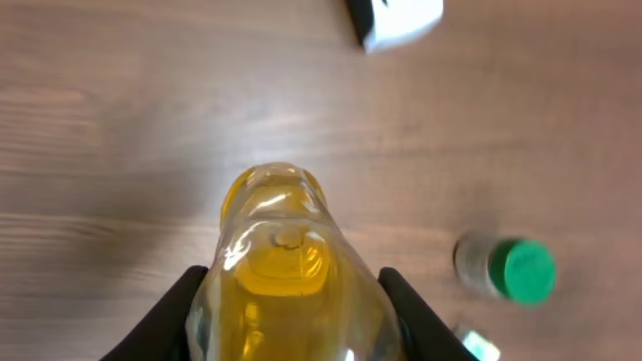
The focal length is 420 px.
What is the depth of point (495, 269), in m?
0.440
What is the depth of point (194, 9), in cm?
45.7
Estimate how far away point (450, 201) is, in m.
0.516
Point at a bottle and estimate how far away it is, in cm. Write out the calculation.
Location: (507, 265)
Opposite edges: (498, 296), (511, 237)
Apparent span = √((511 − 498)² + (296 − 237)²) = 60 px
Actual span ≈ 6.4 cm
Depth = focal length × actual span / apparent span = 420 × 6.4 / 60 = 44.8 cm
